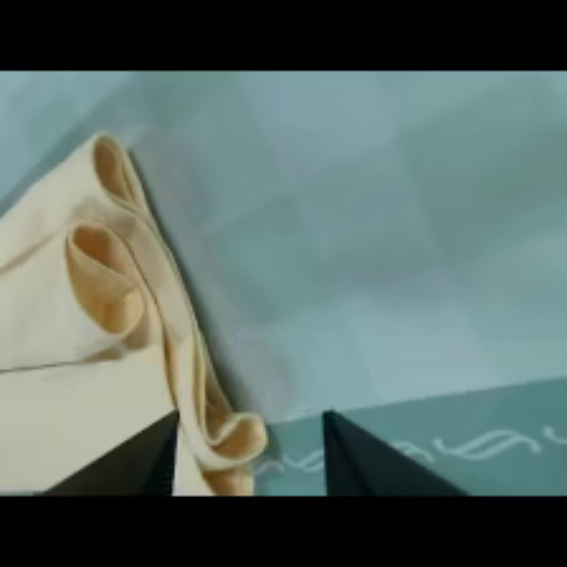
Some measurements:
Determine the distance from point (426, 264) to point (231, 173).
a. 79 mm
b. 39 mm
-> a
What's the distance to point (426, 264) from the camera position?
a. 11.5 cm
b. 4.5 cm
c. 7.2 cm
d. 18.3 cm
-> d
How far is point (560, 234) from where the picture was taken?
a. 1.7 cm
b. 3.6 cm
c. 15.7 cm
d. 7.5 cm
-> c
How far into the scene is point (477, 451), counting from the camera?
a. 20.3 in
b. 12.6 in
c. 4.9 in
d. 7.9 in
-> d
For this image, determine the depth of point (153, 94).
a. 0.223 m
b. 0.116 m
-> a
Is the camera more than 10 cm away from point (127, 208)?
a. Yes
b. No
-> a
